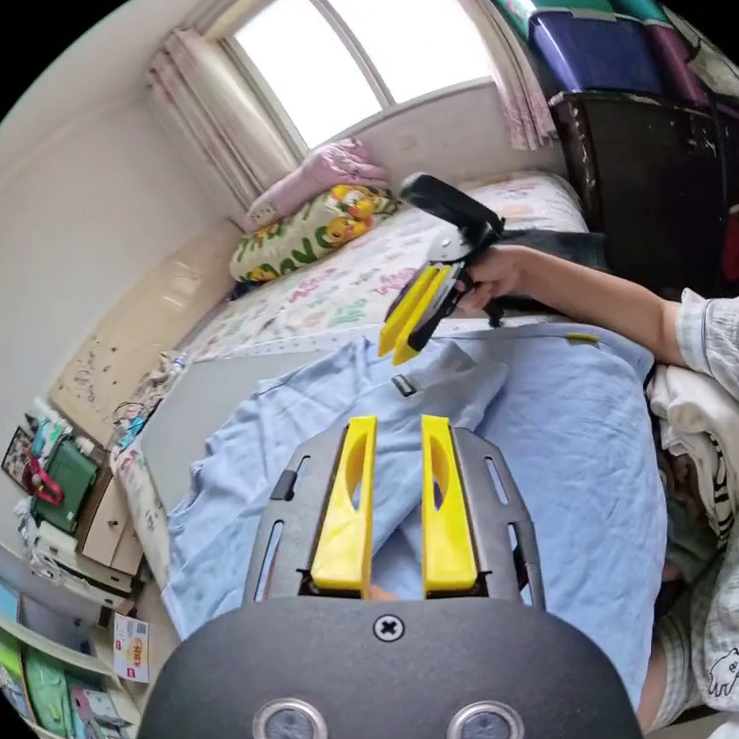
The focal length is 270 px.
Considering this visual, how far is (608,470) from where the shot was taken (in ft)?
0.71

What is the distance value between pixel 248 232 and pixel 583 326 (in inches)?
101.28

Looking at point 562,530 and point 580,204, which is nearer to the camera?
point 562,530

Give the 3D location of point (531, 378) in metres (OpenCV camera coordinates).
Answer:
(0.228, 0.007, 0.347)

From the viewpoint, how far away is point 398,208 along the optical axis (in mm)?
1899

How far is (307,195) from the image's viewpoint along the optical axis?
1706mm

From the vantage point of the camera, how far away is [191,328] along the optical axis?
2435 millimetres

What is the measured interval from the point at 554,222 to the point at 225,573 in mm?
1262

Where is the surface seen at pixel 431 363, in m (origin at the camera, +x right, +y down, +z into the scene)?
(0.098, -0.012, 0.431)

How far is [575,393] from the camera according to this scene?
0.30 m

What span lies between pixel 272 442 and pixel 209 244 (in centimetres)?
302.3

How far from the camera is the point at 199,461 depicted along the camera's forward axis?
0.61 metres

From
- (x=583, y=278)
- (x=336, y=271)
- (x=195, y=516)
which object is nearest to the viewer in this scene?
(x=583, y=278)

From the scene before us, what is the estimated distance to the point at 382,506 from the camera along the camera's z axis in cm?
28.1

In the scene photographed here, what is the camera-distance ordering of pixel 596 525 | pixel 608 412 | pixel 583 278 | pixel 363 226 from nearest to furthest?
pixel 596 525, pixel 608 412, pixel 583 278, pixel 363 226

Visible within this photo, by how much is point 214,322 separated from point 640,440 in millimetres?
2659

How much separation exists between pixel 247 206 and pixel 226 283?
0.84m

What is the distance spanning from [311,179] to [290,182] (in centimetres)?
20.7

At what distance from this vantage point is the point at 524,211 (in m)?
0.88

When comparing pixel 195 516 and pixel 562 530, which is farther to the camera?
pixel 195 516

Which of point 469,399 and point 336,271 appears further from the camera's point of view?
point 336,271

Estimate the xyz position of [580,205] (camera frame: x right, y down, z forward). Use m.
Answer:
(1.058, -0.918, 1.045)

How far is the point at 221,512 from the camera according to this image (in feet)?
1.56
